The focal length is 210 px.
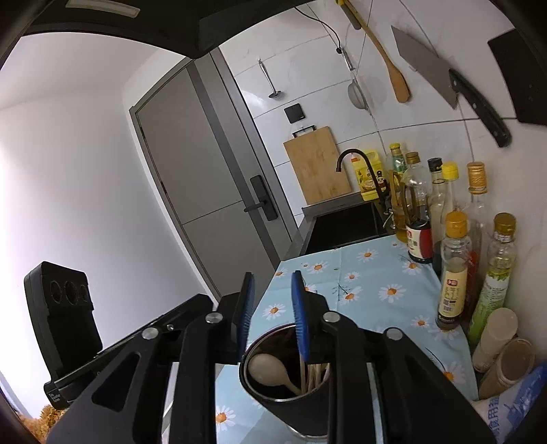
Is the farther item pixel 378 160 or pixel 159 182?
pixel 159 182

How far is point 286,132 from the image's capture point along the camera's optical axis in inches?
40.56

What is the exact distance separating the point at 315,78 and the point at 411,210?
0.857 metres

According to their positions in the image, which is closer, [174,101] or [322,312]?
[322,312]

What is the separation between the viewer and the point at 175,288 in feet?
4.771

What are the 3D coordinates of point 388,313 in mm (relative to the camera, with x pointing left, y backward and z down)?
(-231, -342, 170)

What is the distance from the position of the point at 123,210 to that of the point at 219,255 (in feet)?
2.610

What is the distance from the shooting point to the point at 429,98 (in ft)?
0.855

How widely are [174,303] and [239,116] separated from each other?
1.378m

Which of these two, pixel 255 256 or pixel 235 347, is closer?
pixel 235 347

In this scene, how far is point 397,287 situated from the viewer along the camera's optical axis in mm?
389

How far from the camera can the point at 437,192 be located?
0.985 ft

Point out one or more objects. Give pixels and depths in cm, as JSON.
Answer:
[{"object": "daisy-print cloth", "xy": [362, 283], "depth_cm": 46.2}, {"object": "dark round utensil holder", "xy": [291, 406], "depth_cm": 12.9}, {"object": "pale spoon", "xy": [265, 367], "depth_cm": 18.9}]

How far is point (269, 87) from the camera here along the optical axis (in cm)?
95.0

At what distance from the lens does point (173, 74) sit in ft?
3.445

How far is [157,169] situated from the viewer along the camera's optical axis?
1.406 metres

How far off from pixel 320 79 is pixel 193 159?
932mm

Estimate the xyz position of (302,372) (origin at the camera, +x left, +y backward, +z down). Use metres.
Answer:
(-0.036, -0.197, 0.167)
